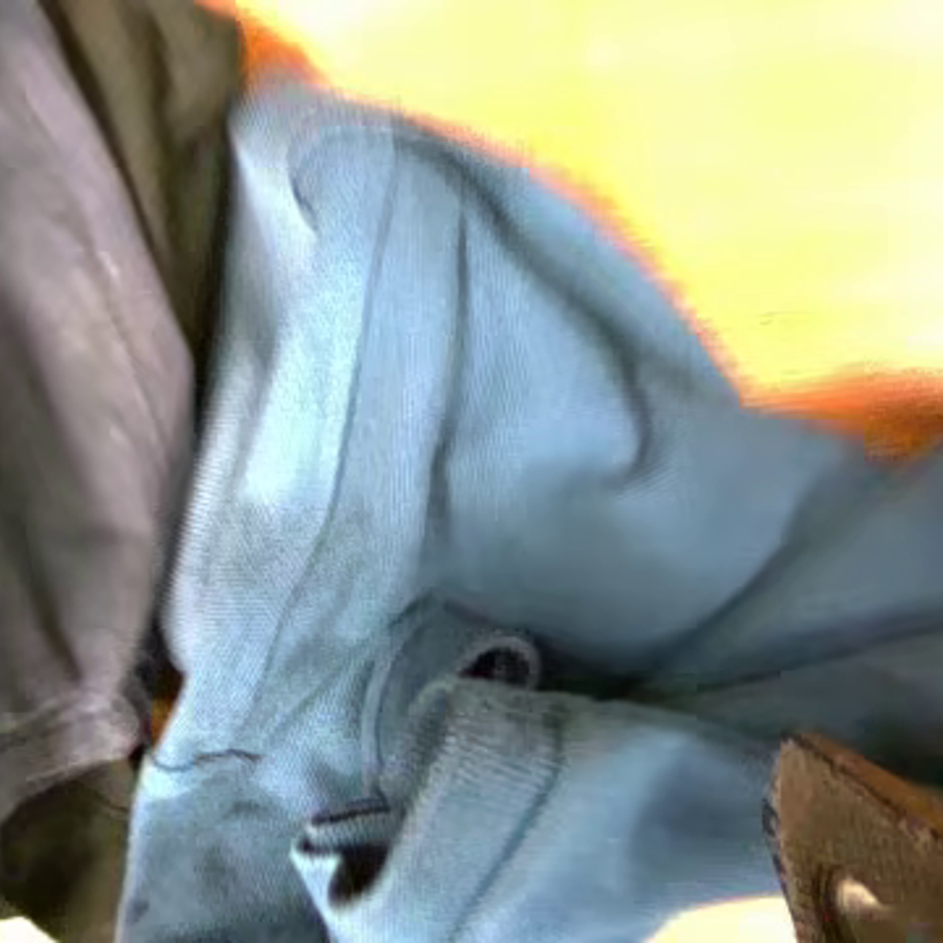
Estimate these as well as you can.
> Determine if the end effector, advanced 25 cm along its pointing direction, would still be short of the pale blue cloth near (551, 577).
No
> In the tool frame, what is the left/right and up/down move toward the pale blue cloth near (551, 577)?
4.8 cm to the right, 4.5 cm down
